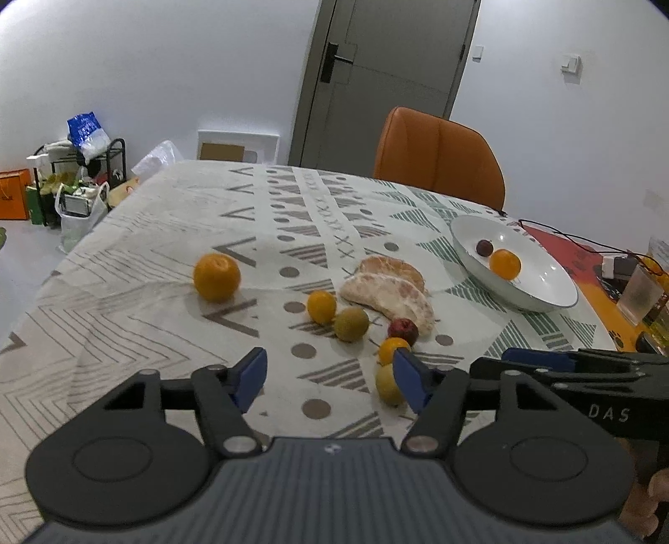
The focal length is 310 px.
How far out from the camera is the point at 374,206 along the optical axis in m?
0.467

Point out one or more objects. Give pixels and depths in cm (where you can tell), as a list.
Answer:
- small orange kumquat (321,306): 24.3 cm
- small orange fruit (392,347)
- patterned tablecloth (167,259): 26.4 cm
- whole mandarin (217,276): 22.8 cm
- yellow-green fruit (388,385)
- brownish-green fruit (351,323): 23.2 cm

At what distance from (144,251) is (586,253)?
0.977 metres

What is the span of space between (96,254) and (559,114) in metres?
1.454

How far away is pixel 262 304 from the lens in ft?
0.830

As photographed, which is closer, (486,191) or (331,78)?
(486,191)

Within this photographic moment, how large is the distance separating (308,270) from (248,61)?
1.585 m

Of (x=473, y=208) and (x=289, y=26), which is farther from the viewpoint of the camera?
(x=289, y=26)

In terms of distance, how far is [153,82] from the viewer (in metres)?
1.254

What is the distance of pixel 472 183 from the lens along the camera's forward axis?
89.0cm

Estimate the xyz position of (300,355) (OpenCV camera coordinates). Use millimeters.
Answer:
(-22, 55, 219)

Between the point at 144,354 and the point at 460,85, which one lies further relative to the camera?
the point at 460,85

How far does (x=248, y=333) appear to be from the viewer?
0.225 metres

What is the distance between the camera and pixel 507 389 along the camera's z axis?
79 mm

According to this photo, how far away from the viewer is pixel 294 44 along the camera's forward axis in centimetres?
129.5

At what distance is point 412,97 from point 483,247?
155.2 cm

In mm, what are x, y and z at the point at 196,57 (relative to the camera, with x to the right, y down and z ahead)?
(-725, -1191, 1234)

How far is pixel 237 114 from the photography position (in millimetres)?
1480
